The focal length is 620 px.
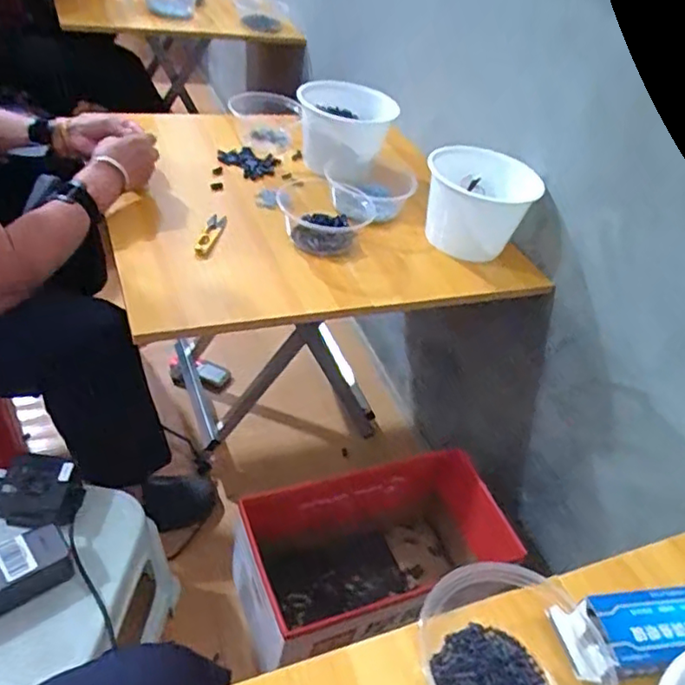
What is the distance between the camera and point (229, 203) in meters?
0.995

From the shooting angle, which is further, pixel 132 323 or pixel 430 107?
pixel 430 107

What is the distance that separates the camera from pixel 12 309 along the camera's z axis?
0.812m

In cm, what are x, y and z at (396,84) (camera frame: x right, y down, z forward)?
(11.9, -56.8, 136.1)

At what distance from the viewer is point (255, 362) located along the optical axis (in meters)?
1.392

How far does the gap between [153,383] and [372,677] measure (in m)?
1.030

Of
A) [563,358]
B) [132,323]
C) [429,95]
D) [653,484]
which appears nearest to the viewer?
[132,323]

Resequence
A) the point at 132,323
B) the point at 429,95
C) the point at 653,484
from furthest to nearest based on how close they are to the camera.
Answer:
the point at 429,95 → the point at 653,484 → the point at 132,323

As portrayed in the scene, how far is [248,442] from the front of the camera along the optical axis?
1.296m

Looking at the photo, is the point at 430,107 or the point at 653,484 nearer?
the point at 653,484

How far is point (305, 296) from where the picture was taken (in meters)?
0.811

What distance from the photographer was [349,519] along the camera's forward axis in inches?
41.32

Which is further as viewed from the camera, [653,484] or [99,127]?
[99,127]

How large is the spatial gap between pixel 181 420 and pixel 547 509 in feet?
2.583

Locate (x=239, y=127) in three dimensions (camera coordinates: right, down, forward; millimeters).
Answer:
(-187, -392, 1125)

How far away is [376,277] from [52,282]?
433mm

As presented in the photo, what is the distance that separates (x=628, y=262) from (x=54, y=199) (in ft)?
2.527

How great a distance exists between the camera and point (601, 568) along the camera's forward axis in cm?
55.8

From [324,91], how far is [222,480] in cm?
75.2

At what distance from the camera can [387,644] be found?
18.65 inches

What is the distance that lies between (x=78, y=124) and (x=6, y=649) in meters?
0.797

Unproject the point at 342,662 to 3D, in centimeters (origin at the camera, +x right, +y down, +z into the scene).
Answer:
(0.0, 23.7, 45.9)

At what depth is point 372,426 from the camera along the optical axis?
4.503 feet
